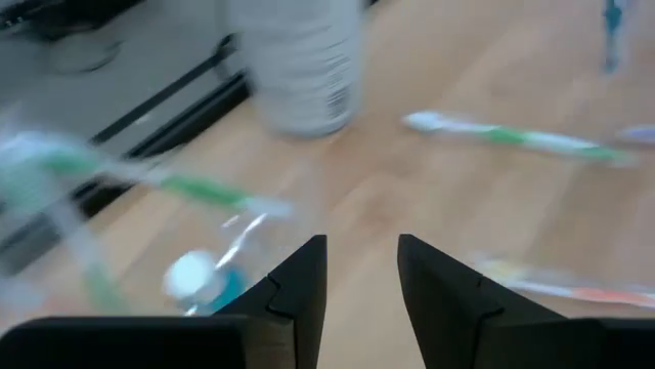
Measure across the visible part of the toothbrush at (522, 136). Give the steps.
Actual size ≈ 20.1 cm
Edge pixels: (405, 117), (629, 155)
Size in pixels = √((629 - 405)² + (155 - 117)²) = 227 px
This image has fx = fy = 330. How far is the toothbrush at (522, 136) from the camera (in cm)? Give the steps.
Depth = focal length · actual size / size in pixels = 330 · 20.1 / 227 = 29.2 cm
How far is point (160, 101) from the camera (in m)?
1.540
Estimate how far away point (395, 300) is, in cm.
24.5
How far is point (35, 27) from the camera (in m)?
1.864
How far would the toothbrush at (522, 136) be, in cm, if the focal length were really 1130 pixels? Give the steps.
Depth = focal length · actual size / size in pixels = 1130 · 20.1 / 227 = 100.1 cm
